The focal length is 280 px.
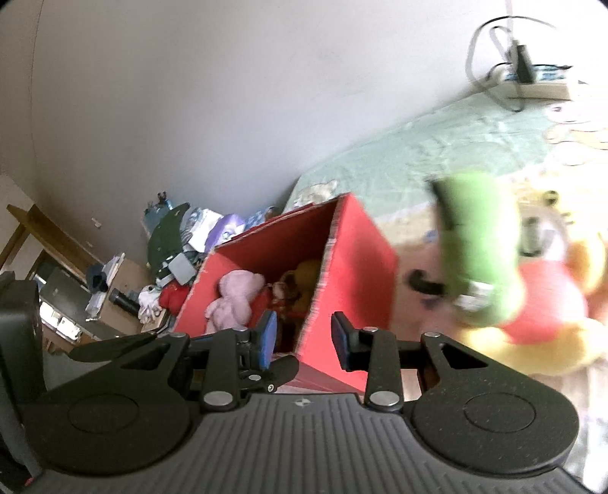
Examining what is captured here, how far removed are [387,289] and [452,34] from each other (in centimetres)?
50.5

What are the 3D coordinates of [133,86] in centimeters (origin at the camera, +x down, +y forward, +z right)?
(-47.4, 62.9, -50.7)

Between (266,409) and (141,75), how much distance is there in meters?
0.88

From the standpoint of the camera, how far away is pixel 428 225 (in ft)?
1.20

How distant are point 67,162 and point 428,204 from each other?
149.8 centimetres

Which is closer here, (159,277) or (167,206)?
(159,277)

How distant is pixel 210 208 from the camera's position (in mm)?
991

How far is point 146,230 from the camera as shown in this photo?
1084mm

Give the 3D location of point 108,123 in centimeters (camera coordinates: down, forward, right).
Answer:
(-43.3, 75.5, -68.9)

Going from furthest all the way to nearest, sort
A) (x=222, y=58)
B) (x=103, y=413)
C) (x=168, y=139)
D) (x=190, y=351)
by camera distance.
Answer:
(x=168, y=139) → (x=222, y=58) → (x=190, y=351) → (x=103, y=413)

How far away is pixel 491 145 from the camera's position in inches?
13.90

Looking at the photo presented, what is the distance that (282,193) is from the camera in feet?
2.77

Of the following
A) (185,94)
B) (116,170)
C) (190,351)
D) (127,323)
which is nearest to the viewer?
(190,351)

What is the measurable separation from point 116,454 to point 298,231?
33.8 centimetres

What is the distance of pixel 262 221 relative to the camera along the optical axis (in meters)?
0.79

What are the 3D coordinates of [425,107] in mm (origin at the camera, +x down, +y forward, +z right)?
(-304, 525, 265)

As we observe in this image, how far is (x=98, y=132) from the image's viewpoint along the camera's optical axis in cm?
79.2

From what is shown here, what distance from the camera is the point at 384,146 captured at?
1.877 ft

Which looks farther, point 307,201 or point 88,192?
point 88,192

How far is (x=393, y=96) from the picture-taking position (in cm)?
53.1

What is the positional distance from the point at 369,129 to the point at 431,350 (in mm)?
628

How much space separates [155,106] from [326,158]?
0.53 meters

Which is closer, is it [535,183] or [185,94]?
[535,183]
